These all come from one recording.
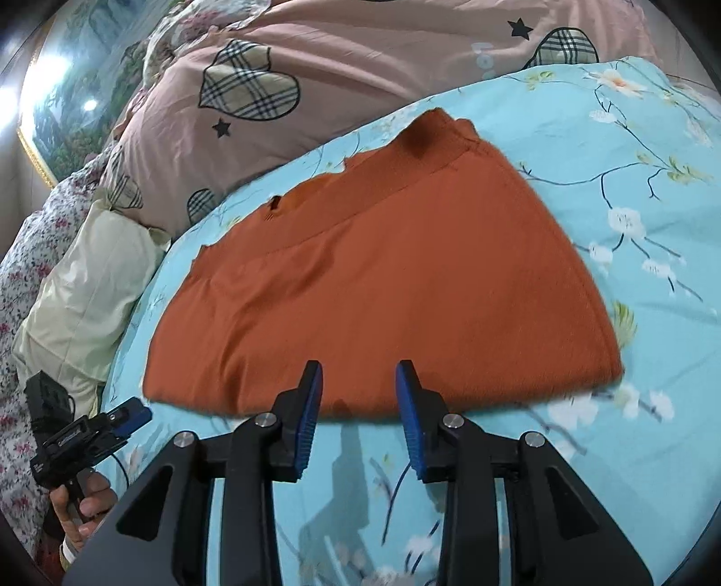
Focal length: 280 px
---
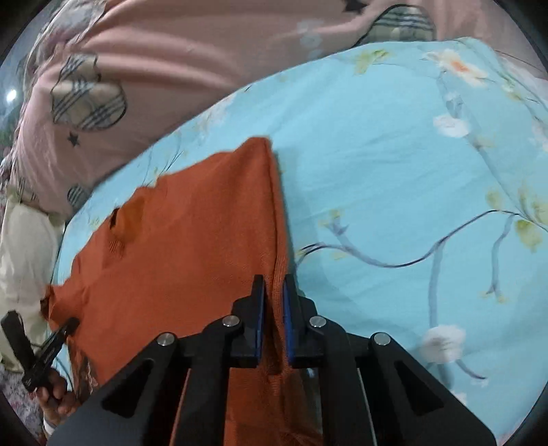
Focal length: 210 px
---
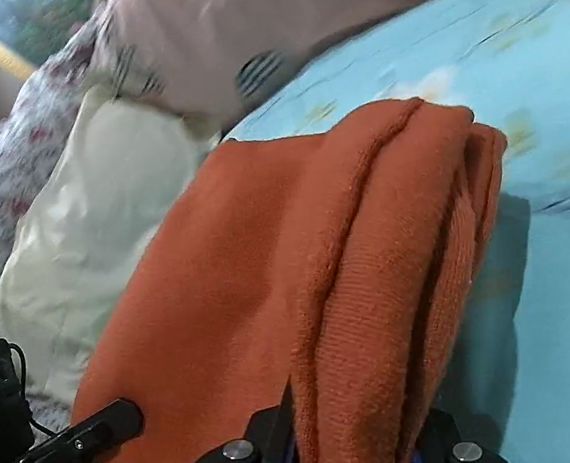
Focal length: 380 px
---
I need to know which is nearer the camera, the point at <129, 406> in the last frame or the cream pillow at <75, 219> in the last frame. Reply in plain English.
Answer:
The point at <129, 406> in the last frame is nearer the lens.
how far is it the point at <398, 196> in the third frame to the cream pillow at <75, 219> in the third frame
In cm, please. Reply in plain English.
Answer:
It comes to 63.3 centimetres.
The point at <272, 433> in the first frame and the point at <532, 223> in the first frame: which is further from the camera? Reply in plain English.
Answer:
I think the point at <532, 223> in the first frame.
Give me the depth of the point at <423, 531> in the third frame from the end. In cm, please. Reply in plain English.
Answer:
Somewhere near 8.7 centimetres.
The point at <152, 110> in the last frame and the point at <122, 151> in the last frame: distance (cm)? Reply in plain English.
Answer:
Around 11.0 centimetres.
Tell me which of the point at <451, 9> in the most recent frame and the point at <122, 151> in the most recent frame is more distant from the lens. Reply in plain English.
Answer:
The point at <122, 151> in the most recent frame, by depth.
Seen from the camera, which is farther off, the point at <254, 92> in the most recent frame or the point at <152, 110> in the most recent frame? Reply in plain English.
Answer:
The more distant is the point at <152, 110> in the most recent frame.
